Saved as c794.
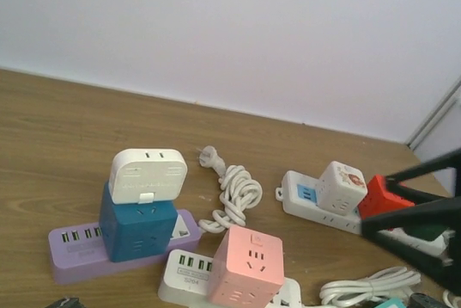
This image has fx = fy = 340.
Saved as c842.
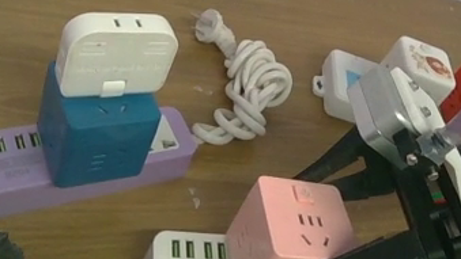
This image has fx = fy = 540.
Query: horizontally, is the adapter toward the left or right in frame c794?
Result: left
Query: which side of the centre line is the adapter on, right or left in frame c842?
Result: left
